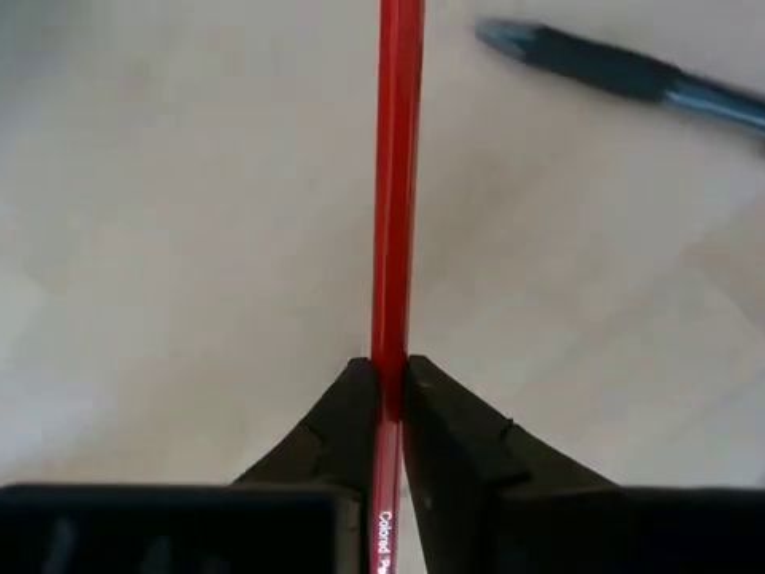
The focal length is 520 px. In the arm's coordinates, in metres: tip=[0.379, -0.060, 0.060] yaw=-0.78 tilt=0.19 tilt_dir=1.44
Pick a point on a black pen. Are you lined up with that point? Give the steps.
Black pen: at (617, 70)
Where the gripper would land: (380, 310)
Offset right in the image ~ 0.064 m
Offset up in the image ~ 0.072 m
Image right, in the arm's axes = (cos(yaw), sin(yaw)) = (cos(-0.78), sin(-0.78)) = (0.711, -0.703)
Image up, in the arm's axes = (-sin(yaw), cos(yaw)) = (0.703, 0.711)
Move = offset right * image right + offset up * image up = 0.064 * (0.711, -0.703) + 0.072 * (0.703, 0.711) = (0.096, 0.006) m
Target = tip + move = (0.379, -0.060) + (0.096, 0.006) = (0.475, -0.054) m
Distance to move = sqrt(0.096**2 + 0.006**2) = 0.096 m
Lined up (within 0.02 m)? 0.096 >= 0.02, so no
